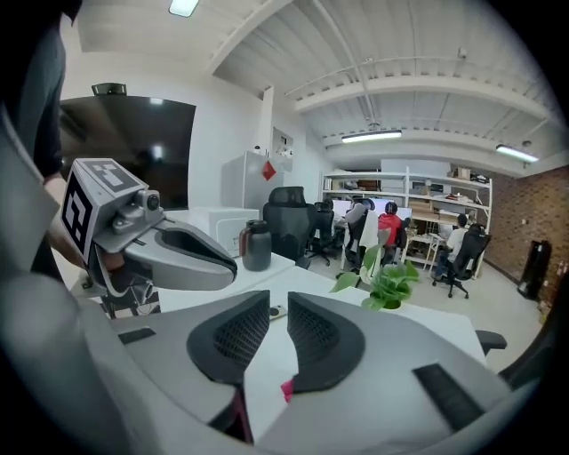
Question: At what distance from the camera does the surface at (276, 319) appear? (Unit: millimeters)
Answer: 336 mm

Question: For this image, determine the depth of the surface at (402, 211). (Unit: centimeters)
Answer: 184.4 cm

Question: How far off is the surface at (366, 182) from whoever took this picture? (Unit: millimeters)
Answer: 3504 mm

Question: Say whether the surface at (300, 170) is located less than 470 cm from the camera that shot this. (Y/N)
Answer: Y

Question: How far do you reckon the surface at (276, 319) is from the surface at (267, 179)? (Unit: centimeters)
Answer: 121.4 cm

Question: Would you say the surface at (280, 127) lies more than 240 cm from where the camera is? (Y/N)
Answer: N

